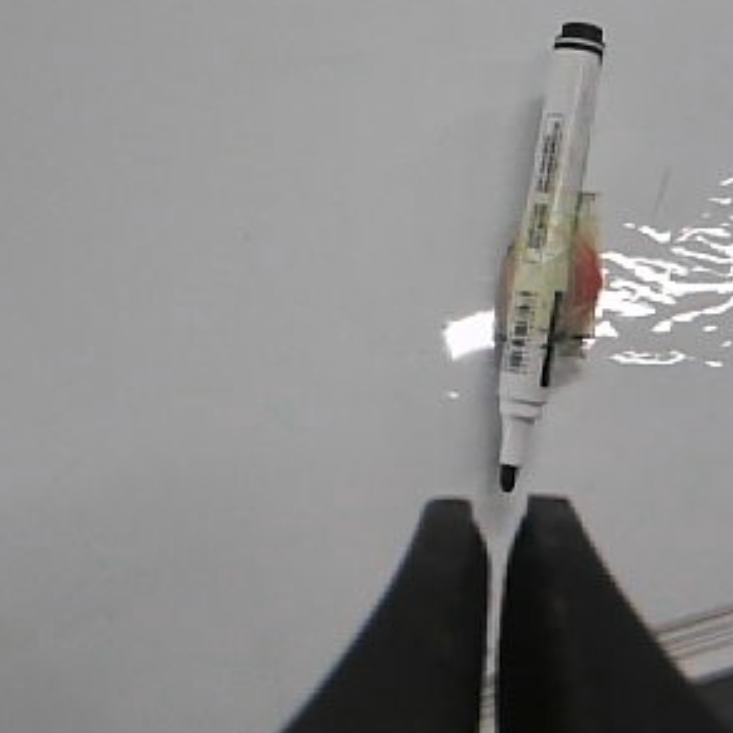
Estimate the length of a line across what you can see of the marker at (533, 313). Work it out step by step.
Physical size ≈ 13.7 cm
Endpoints: (507, 491), (577, 24)
Size in the image = √((577 − 507)² + (491 − 24)²) = 472 px
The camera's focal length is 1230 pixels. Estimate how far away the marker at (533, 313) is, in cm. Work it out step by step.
Depth = focal length × physical size ÷ size in the image = 1230 × 13.7 ÷ 472 = 35.7 cm
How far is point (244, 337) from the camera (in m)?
0.368
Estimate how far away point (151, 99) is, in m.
0.376
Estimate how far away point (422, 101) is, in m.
0.383
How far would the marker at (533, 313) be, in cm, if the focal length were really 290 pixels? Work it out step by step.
Depth = focal length × physical size ÷ size in the image = 290 × 13.7 ÷ 472 = 8.4 cm
